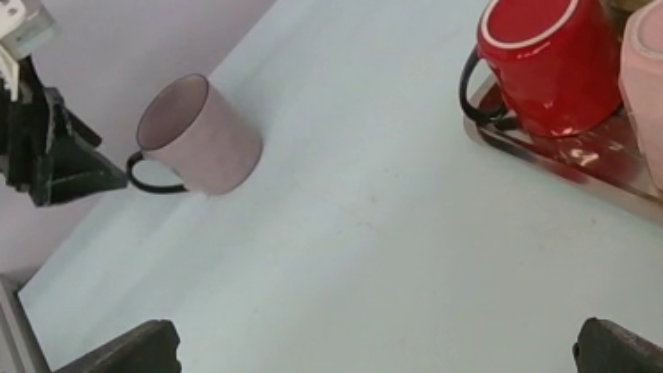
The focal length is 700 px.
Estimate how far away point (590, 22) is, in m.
0.450
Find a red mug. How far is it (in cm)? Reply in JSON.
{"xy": [546, 38], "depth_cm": 44.4}
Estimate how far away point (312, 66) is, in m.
0.727
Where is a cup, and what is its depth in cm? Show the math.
Pixel: (189, 131)
Edge pixels: (147, 107), (226, 192)
Size in the image = sqrt((226 - 147)^2 + (192 - 107)^2) = 116 px
Real size: about 11.2 cm
Depth = focal length * real size / size in the image = 700 * 11.2 / 116 = 67.6 cm
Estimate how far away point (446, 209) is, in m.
0.534
